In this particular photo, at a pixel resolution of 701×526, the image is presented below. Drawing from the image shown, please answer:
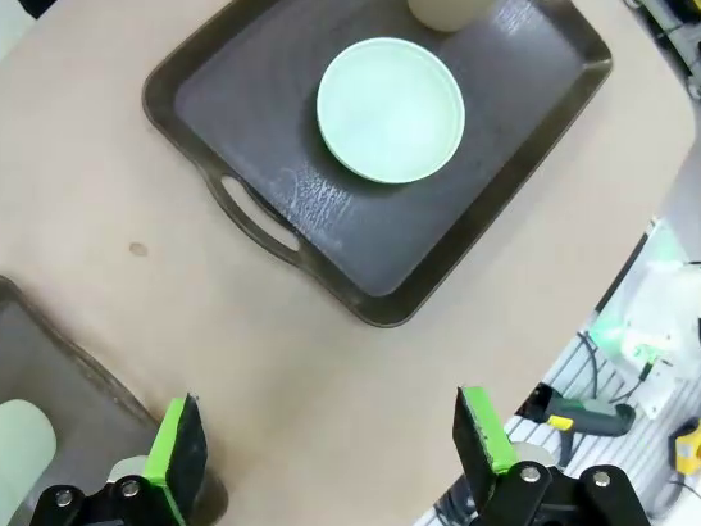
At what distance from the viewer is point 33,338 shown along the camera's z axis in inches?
12.66

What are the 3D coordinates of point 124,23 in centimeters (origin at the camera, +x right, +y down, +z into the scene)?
(-20.2, -21.4, 34.4)

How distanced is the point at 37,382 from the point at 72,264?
10.5cm

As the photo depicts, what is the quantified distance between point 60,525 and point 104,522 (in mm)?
11

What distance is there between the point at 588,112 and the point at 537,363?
313mm

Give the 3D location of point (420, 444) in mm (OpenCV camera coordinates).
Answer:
(69, 179, 433)

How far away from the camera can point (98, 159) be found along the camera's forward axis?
342 millimetres

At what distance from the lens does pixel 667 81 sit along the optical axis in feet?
1.861

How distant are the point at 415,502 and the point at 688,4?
201.4 centimetres

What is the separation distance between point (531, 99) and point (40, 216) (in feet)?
1.629

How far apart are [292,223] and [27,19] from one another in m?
0.325

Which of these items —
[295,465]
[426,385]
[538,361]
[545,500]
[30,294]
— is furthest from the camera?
[538,361]

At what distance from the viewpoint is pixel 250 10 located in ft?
1.236

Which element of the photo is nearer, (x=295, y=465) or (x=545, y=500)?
(x=545, y=500)

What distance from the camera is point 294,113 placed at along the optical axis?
1.279 feet

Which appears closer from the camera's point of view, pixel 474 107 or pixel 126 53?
pixel 126 53

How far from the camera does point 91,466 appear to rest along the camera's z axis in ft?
1.091

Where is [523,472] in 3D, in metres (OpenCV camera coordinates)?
(0.040, 0.049, 0.096)

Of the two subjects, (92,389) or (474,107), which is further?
(474,107)

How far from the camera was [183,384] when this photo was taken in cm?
36.5

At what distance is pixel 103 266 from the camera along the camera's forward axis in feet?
1.130

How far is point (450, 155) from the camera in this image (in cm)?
41.2

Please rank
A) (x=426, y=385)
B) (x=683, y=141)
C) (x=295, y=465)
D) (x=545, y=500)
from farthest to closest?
(x=683, y=141)
(x=426, y=385)
(x=295, y=465)
(x=545, y=500)
